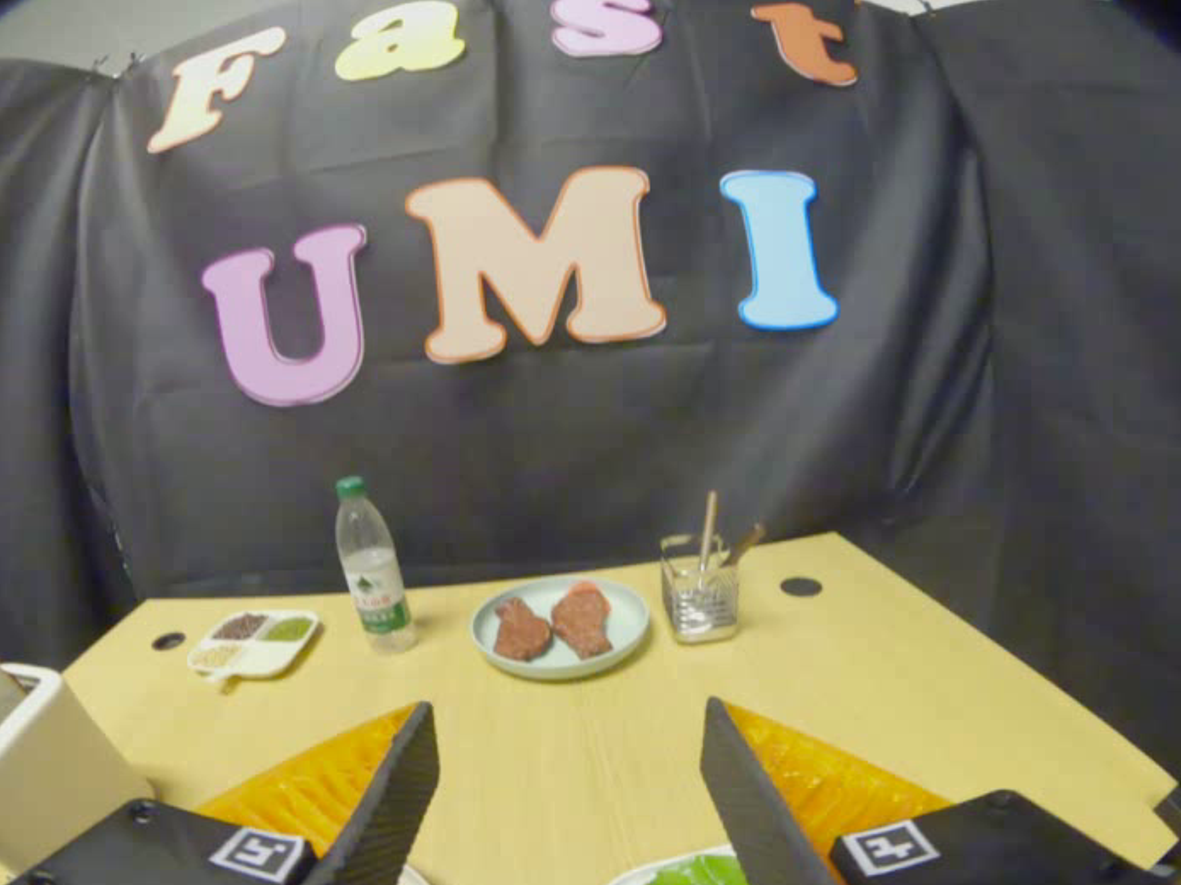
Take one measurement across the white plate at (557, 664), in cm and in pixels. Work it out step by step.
Physical size ≈ 22.0 cm
Edge pixels: (472, 628), (649, 628)
Size in pixels = 649 - 472 = 177 px
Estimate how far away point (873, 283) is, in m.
0.833
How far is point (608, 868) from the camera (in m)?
0.321
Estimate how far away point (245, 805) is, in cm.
7.8
